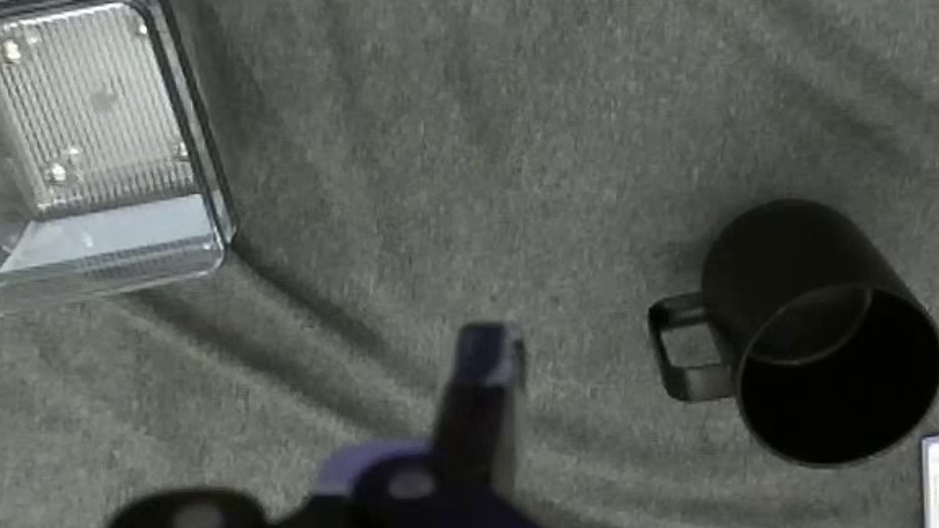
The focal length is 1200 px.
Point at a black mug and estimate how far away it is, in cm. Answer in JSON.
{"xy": [828, 333], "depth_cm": 52.6}
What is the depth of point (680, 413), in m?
0.582
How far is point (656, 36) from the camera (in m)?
0.503
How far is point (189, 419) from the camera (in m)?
0.557
